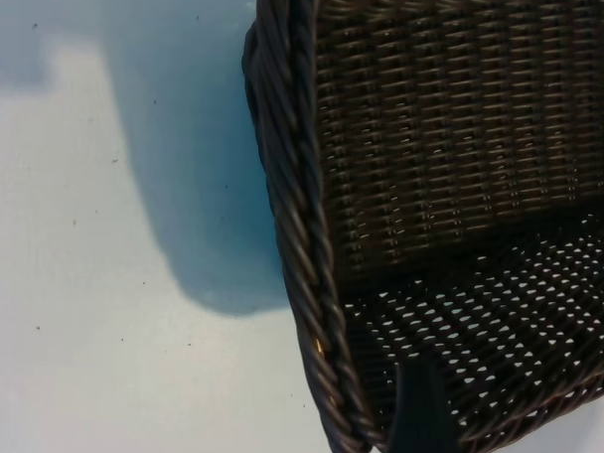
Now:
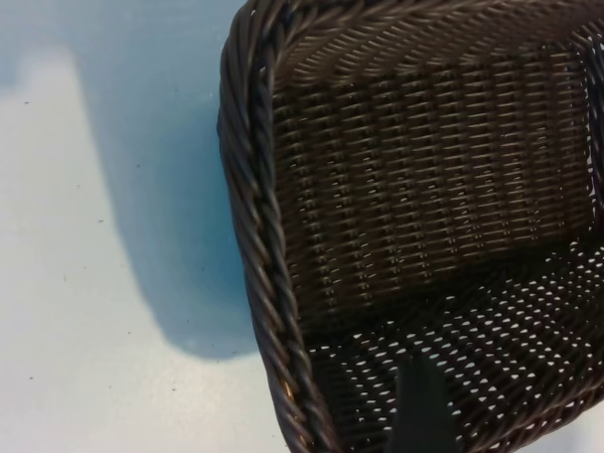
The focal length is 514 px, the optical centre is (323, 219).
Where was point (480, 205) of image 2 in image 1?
[518, 160]
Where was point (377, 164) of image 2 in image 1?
[412, 110]
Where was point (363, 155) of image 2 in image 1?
[397, 100]
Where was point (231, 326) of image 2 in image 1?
[251, 280]
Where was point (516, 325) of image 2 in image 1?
[551, 288]
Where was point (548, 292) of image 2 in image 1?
[586, 255]
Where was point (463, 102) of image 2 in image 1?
[506, 46]
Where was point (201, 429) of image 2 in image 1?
[217, 387]
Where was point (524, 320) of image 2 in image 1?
[560, 283]
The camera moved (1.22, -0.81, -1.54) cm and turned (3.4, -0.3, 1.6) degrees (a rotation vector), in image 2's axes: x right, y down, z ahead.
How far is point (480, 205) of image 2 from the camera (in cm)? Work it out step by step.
In image 1: (518, 160)
Lens distortion: small
Corrected for the turn = (518, 160) rotated by (-3.4, 0.3, -1.6) degrees = (519, 185)
Shift in x = 519 − 480 = 39 px
Pixels from centre = 519 − 323 = 196 px
Depth = (focal length × move right − pixels from centre × move ahead) ÷ shift = (514 × 1.22 − 196 × (-1.54)) ÷ 39 = (627.08 − (-301.84)) ÷ 39 = 928.92 ÷ 39 = 23.8 cm
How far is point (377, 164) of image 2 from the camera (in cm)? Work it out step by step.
In image 1: (412, 110)
Lens distortion: small
Corrected for the turn = (412, 110) rotated by (-3.4, 0.3, -1.6) degrees = (411, 139)
Shift in x = 411 − 377 = 34 px
Pixels from centre = 411 − 323 = 88 px
Depth = (focal length × move right − pixels from centre × move ahead) ÷ shift = (514 × 1.22 − 88 × (-1.54)) ÷ 34 = (627.08 − (-135.52)) ÷ 34 = 762.6 ÷ 34 = 22.4 cm
